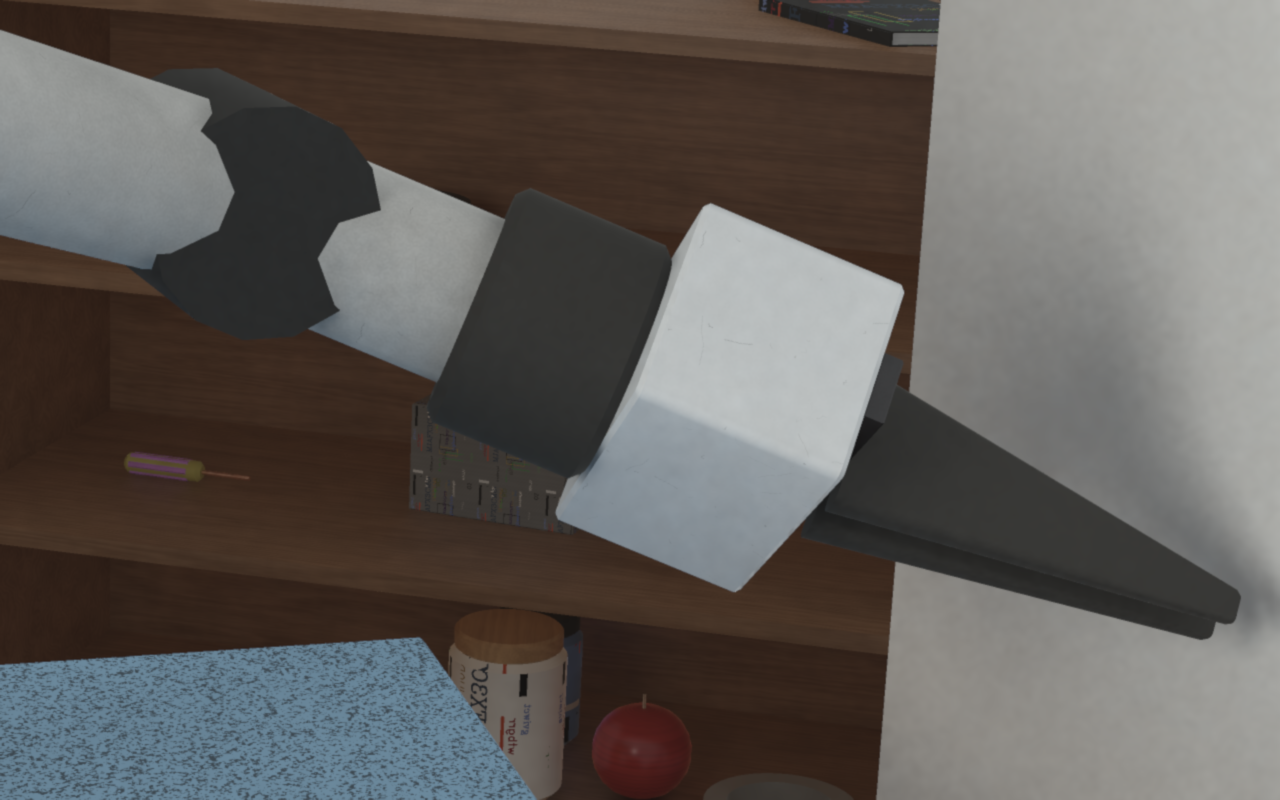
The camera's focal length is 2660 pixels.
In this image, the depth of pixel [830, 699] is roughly 2.05 m.
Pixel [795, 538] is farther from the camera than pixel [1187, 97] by 1.10 m.
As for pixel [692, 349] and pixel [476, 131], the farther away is pixel [476, 131].
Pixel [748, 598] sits 1.76 m from the camera.
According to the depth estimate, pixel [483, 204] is 2.02 m from the camera.
